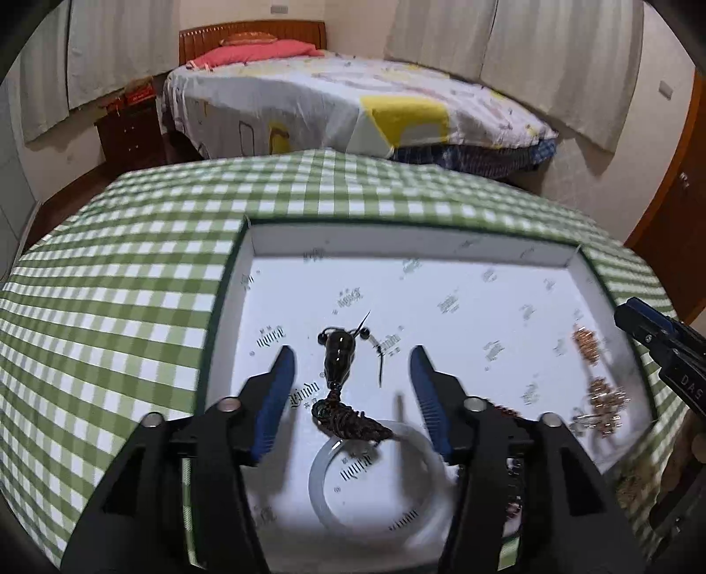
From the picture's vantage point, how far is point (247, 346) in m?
0.154

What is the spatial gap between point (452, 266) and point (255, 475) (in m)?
0.206

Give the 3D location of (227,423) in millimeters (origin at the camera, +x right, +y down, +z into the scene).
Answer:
(-37, 41, 67)

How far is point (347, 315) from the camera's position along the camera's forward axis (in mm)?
178

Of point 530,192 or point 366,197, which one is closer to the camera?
point 366,197

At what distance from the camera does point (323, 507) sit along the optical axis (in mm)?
98

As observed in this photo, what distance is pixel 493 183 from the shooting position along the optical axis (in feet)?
1.323

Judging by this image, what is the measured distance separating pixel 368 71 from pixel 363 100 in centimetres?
53.3

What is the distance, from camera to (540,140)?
0.947 m

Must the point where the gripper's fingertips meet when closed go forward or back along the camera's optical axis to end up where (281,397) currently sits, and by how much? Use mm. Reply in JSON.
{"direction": "back", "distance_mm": 36}

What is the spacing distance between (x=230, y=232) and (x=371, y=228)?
124 mm

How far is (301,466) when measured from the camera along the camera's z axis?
4.50 inches

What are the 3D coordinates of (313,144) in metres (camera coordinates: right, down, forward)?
(-0.070, -0.250, 0.437)

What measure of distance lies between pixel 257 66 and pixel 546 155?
148.1cm

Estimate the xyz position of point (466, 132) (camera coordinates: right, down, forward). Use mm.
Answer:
(264, -353, 520)

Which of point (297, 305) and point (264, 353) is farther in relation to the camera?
point (297, 305)

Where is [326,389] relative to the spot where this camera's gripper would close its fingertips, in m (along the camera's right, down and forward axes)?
(-0.014, 0.024, 0.013)

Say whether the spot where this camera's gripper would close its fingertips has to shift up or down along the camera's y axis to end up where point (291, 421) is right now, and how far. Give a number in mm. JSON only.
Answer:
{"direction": "down", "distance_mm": 38}

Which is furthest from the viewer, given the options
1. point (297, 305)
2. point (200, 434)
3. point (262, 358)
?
point (297, 305)

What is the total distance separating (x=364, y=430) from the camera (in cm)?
11.0

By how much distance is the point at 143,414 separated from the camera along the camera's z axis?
114mm

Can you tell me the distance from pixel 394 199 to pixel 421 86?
61.9 centimetres

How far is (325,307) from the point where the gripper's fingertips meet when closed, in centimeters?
5.6

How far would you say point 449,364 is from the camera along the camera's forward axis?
0.161 m

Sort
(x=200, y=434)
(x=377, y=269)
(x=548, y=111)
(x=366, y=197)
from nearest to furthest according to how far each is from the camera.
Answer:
1. (x=200, y=434)
2. (x=377, y=269)
3. (x=366, y=197)
4. (x=548, y=111)

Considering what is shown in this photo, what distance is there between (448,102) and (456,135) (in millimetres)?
85

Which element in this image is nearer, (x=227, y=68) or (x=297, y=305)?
(x=297, y=305)
